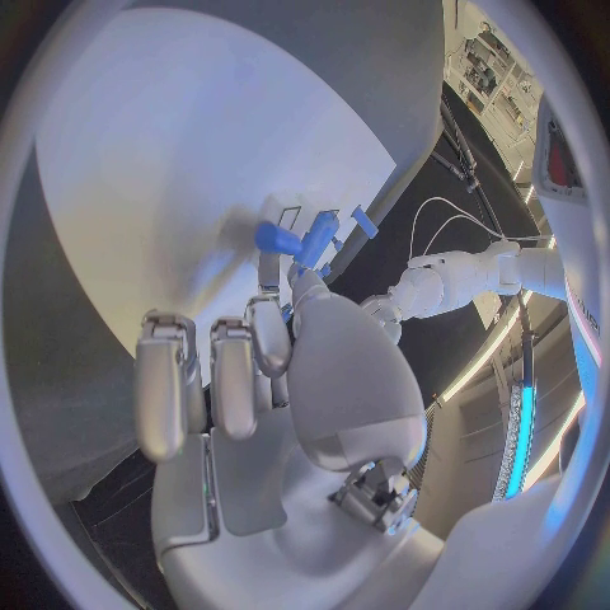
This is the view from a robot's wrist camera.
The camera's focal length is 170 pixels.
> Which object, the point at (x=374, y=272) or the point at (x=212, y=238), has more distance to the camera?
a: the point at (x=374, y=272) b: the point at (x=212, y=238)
a
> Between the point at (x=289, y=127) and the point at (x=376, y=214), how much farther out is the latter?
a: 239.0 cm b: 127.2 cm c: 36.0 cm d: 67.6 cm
c
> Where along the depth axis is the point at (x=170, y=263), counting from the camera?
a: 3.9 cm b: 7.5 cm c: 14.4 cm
b
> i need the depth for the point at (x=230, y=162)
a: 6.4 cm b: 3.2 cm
a
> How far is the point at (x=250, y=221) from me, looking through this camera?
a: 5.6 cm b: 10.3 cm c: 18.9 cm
b
